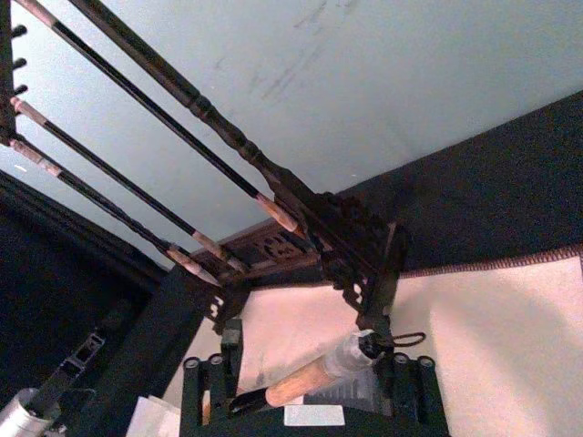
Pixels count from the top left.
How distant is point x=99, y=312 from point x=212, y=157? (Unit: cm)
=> 94.4 cm
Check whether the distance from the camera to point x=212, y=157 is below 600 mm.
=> Yes.
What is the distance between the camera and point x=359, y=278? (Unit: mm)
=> About 274 mm from the camera.
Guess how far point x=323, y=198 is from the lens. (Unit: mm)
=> 266 mm.
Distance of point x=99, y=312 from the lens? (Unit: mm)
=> Estimated at 994 mm.
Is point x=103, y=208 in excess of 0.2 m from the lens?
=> Yes.
